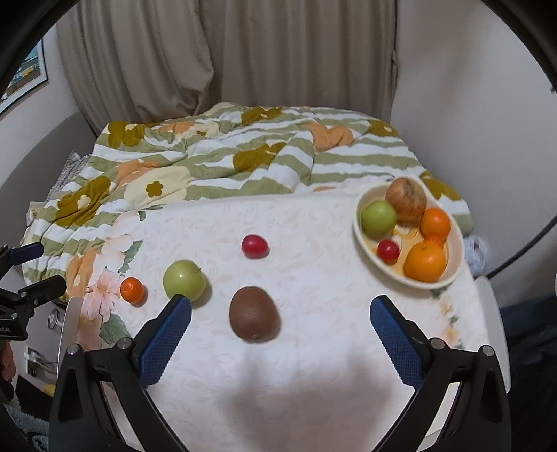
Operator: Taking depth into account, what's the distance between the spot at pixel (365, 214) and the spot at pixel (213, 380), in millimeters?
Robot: Roughly 288 mm.
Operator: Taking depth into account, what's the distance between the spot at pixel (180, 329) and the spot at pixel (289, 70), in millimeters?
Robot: Roughly 1415 mm.
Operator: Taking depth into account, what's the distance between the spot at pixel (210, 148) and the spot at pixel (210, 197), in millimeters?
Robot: Roughly 285 mm.
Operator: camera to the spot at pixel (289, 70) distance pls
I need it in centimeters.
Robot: The spot at pixel (289, 70) sits about 101.1 cm away.
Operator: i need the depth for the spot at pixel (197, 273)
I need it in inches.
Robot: Close to 9.5 in.
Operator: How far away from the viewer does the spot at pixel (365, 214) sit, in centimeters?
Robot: 28.0 cm from the camera.
